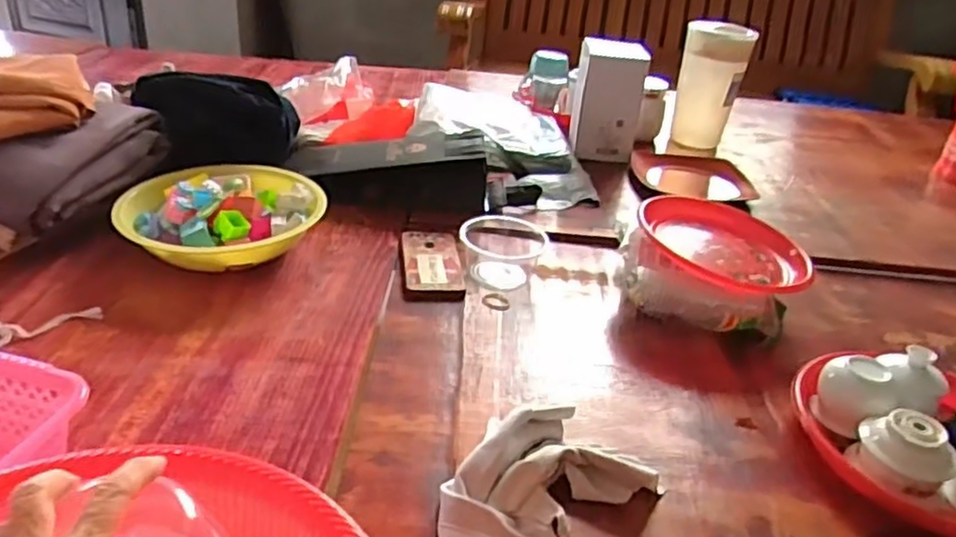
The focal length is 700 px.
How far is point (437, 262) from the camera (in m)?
0.932
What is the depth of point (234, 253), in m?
0.874
